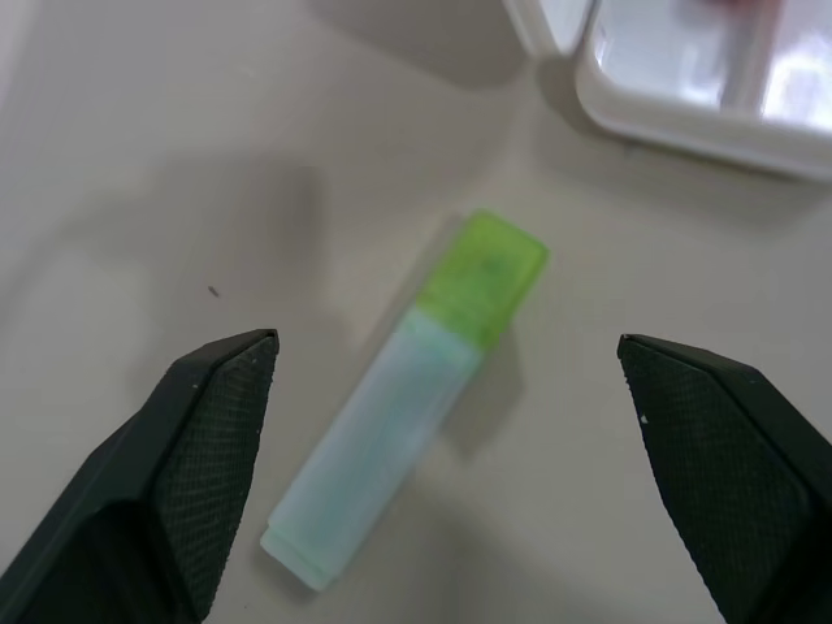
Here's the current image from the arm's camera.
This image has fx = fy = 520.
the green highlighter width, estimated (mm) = 24
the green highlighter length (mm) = 111
